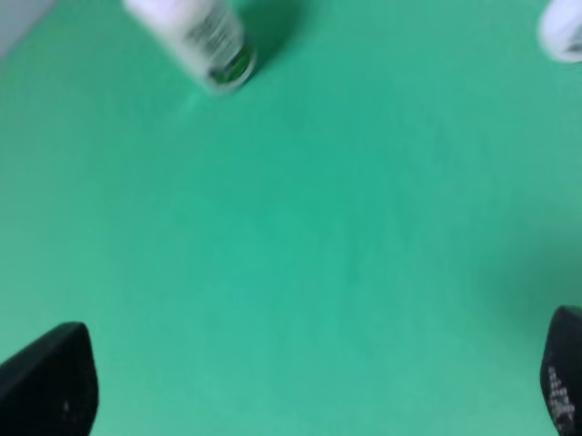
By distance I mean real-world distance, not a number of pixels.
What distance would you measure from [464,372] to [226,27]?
11.17 inches

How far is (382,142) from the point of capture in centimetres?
41.4

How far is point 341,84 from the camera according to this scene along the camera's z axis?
43.0 cm

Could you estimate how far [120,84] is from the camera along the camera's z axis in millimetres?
471

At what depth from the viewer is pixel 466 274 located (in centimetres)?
38.2

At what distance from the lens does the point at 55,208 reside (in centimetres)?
46.0

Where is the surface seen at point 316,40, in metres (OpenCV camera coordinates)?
(0.021, -0.139, 0.441)

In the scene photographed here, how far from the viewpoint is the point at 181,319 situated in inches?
16.41

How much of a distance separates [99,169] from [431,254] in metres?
0.274

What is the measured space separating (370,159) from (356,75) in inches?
2.71

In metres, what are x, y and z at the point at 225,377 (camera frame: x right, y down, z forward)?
(-0.047, 0.117, 0.400)

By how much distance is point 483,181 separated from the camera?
1.289 feet

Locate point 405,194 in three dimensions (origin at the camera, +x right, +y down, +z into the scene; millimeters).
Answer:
(84, -15, 402)

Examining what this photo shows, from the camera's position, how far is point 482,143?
0.398 metres

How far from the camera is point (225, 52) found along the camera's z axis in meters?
0.397

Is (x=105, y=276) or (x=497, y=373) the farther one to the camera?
(x=105, y=276)

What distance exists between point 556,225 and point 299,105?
0.667 ft

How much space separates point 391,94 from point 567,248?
0.538 ft

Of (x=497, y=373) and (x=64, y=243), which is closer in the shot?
(x=497, y=373)

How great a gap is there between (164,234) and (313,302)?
0.130 meters

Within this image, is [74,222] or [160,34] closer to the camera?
[160,34]
